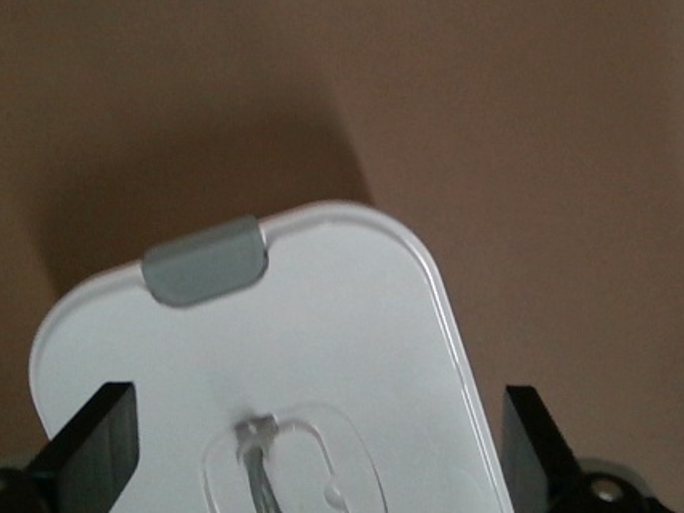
clip position in the image: (204, 260)
